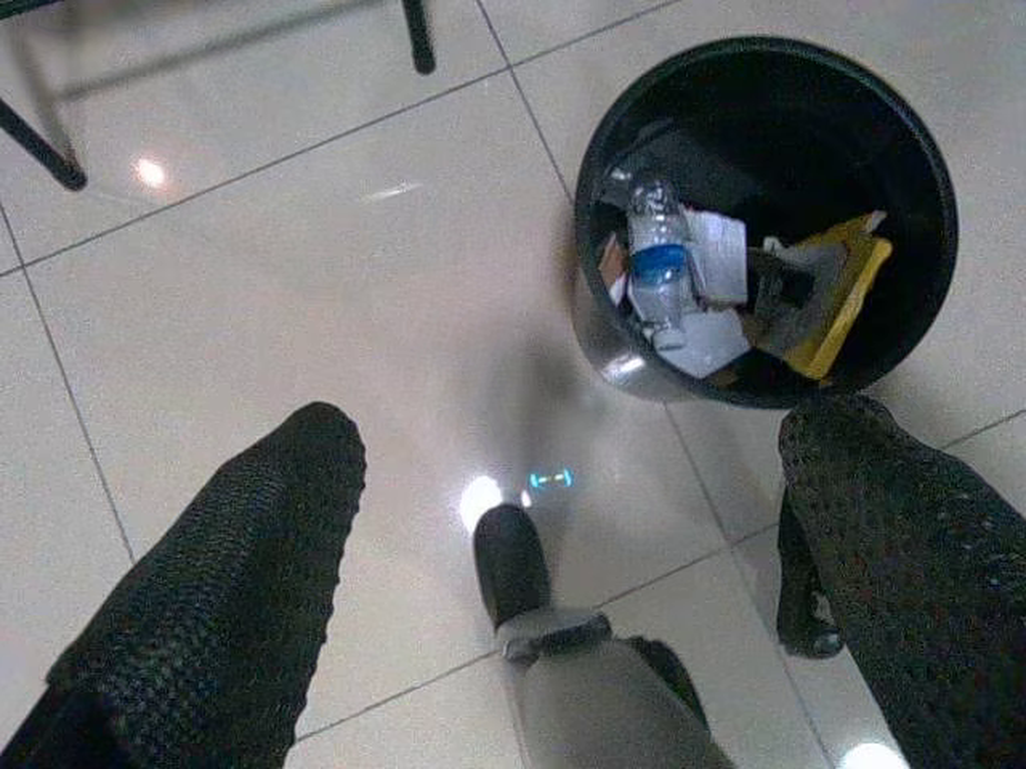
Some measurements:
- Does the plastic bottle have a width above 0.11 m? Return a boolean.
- False
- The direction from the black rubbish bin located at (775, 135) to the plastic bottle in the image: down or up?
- Down.
